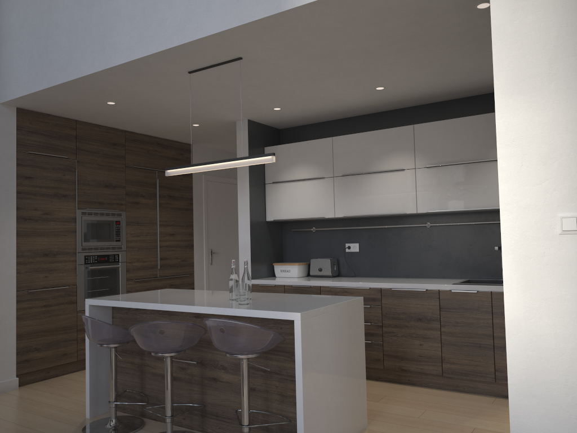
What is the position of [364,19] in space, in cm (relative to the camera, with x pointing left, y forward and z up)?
(-44, 289, 114)

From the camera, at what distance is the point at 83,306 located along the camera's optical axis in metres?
4.97

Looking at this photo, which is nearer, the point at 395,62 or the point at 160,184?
the point at 395,62

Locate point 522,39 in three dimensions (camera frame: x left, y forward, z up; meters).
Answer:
(-0.98, 2.10, 0.74)

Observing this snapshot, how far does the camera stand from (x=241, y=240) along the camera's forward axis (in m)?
5.16

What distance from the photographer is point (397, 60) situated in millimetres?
3572

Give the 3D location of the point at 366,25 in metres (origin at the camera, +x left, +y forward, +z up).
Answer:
(-0.46, 2.97, 1.14)

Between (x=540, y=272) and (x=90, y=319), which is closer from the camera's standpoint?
(x=540, y=272)

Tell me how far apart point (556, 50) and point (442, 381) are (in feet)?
9.35

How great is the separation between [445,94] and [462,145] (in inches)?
20.7

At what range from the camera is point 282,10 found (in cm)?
276

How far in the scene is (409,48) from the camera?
3356mm

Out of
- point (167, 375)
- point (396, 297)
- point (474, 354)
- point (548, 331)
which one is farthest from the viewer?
point (396, 297)

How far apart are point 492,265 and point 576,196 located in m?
2.56

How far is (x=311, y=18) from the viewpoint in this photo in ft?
9.40

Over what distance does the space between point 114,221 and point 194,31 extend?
249 inches

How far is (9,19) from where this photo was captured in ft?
14.2

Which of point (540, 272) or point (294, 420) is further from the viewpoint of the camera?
point (294, 420)

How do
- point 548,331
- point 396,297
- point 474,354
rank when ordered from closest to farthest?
point 548,331 < point 474,354 < point 396,297

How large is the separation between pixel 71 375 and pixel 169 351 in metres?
2.38

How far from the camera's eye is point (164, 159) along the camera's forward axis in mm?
5977

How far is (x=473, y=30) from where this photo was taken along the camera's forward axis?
308 cm

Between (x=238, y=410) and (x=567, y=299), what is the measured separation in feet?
6.32
